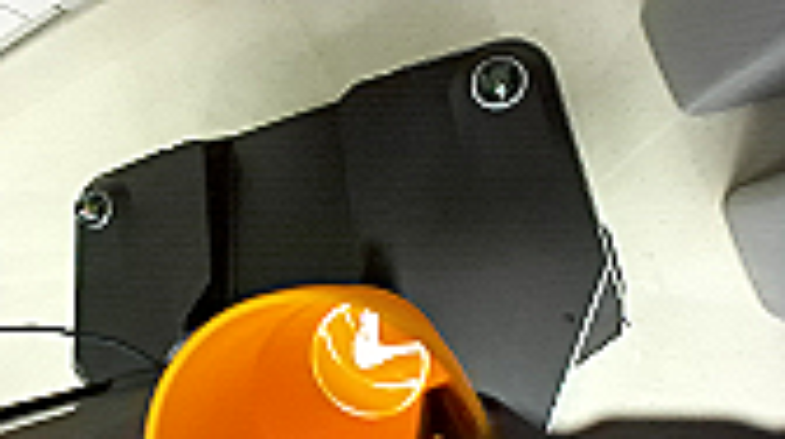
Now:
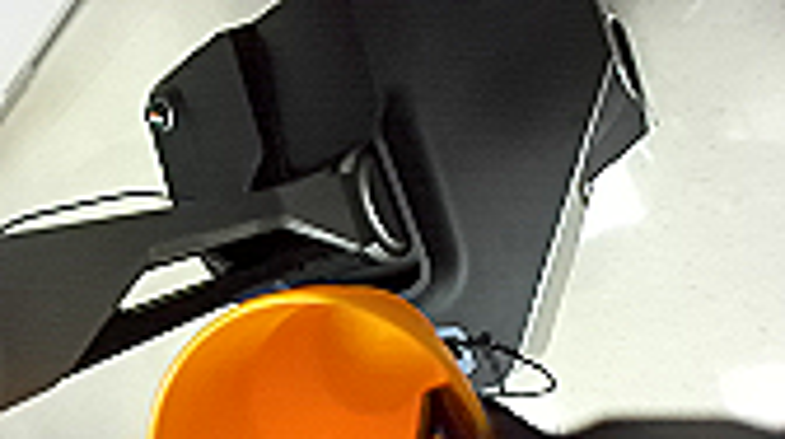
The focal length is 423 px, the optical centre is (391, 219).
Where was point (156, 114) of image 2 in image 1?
[89, 210]
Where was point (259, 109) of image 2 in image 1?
[217, 226]
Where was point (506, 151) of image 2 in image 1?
[495, 331]
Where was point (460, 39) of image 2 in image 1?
[456, 205]
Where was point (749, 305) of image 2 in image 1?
out of view
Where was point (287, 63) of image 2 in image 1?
[260, 183]
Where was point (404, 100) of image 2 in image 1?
[389, 254]
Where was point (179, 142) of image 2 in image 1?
[108, 244]
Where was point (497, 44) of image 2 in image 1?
[494, 218]
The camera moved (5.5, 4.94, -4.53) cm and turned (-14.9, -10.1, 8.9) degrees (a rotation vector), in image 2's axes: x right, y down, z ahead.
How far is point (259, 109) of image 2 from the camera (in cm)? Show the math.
Same point in image 1: (217, 226)
Lens distortion: small
Corrected for the turn = (217, 226) rotated by (14.9, 10.1, -8.9) degrees = (291, 138)
Parallax in x = 291 - 259 = 32 px
Pixels from centre = 291 - 391 = -100 px
Depth = (focal length · move right - pixels from centre · move ahead) / parallax = (423 · 5.5 - (-100) · (-4.53)) / 32 = (2326.5 - 453) / 32 = 1873.5 / 32 = 58.5 cm
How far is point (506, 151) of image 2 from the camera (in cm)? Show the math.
Same point in image 1: (495, 331)
Lens distortion: small
Corrected for the turn = (495, 331) rotated by (14.9, 10.1, -8.9) degrees = (583, 198)
Parallax in x = 583 - 506 = 77 px
Pixels from centre = 583 - 391 = 192 px
Depth = (focal length · move right - pixels from centre · move ahead) / parallax = (423 · 5.5 - 192 · (-4.53)) / 77 = (2326.5 - (-869.76)) / 77 = 3196.26 / 77 = 41.5 cm
